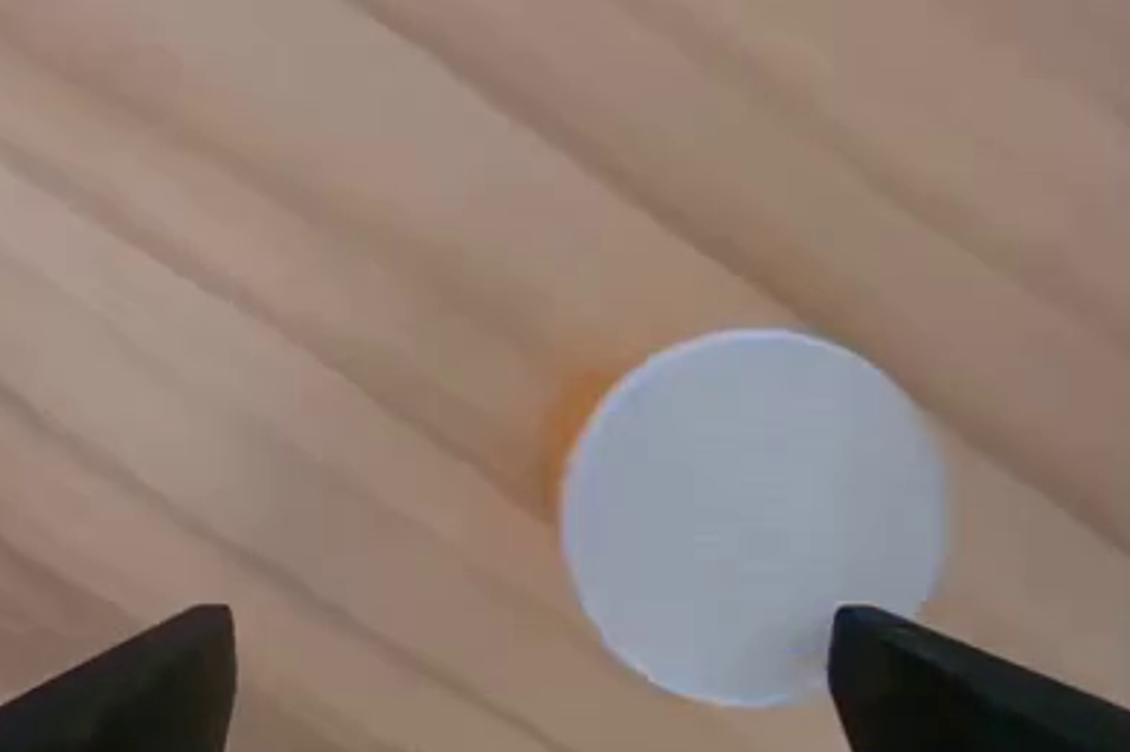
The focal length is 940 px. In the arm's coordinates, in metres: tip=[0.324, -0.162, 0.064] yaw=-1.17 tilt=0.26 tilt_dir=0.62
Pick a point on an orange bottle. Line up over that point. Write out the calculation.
Orange bottle: at (753, 518)
Spot straight below the gripper: (531, 539)
Error right in the image ≈ 0.026 m
Error up in the image ≈ 0.013 m
Image right, in the arm's axes = (cos(yaw), sin(yaw)) = (cos(-1.17), sin(-1.17)) = (0.390, -0.921)
Image up, in the arm's axes = (-sin(yaw), cos(yaw)) = (0.921, 0.390)
Move = error right × image right + error up × image up = 0.026 × (0.390, -0.921) + 0.013 × (0.921, 0.390) = (0.022, -0.019) m
New position = tip + move = (0.324, -0.162) + (0.022, -0.019) = (0.346, -0.181) m
Length of the move = √(0.022² + (-0.019)²) = 0.029 m
Lined up already (within 0.02 m)? 0.029 ≥ 0.02, so no
